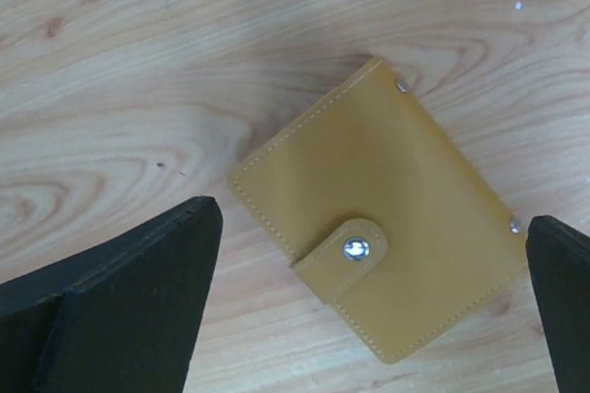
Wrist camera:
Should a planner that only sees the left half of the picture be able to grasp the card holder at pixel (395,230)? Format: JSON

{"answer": "no"}

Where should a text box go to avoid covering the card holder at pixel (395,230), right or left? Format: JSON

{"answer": "left"}

